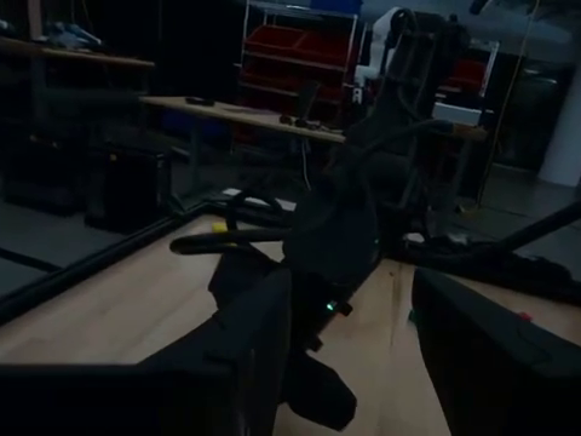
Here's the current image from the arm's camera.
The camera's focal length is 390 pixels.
Input: What's the distance from my viewpoint to the surface at [162, 229] (metres)?
Output: 0.67 meters
Input: Give me the direct distance from the surface at [162, 229] to the surface at [98, 36]. Measure in metres.
Output: 4.00 meters
Input: Less than 1 meter from the camera: is that where the surface at [33, 241] is?
Output: No
